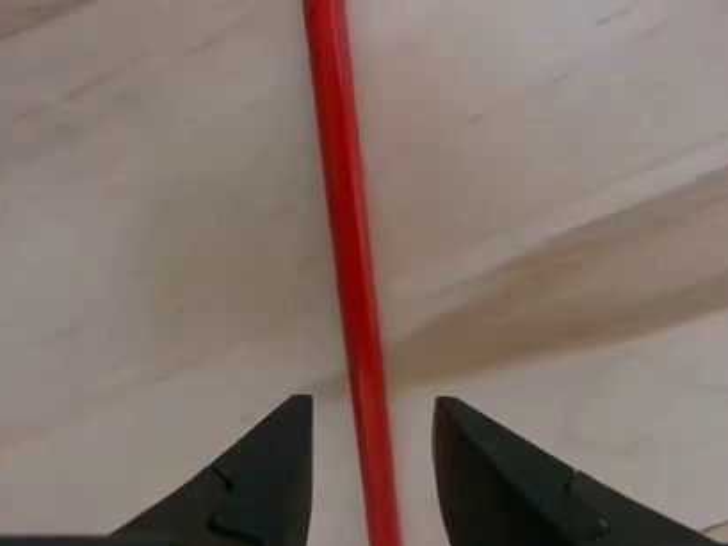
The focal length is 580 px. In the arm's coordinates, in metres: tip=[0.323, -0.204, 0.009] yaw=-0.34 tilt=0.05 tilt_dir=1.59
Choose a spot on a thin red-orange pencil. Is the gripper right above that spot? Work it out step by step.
Thin red-orange pencil: pixel (347, 233)
Going straight down, the gripper lands at: (377, 389)
Offset right in the picture ~ -0.007 m
Offset up in the picture ~ 0.034 m
Picture right, in the arm's axes = (cos(yaw), sin(yaw)) = (cos(-0.34), sin(-0.34)) = (0.943, -0.333)
Picture up, in the arm's axes = (-sin(yaw), cos(yaw)) = (0.333, 0.943)
Move = offset right * picture right + offset up * picture up = -0.007 * (0.943, -0.333) + 0.034 * (0.333, 0.943) = (0.005, 0.034) m
Target = tip + move = (0.323, -0.204) + (0.005, 0.034) = (0.328, -0.170) m
Length of the move = sqrt(0.005**2 + 0.034**2) = 0.034 m
Lined up (within 0.02 m)? 0.034 >= 0.02, so no
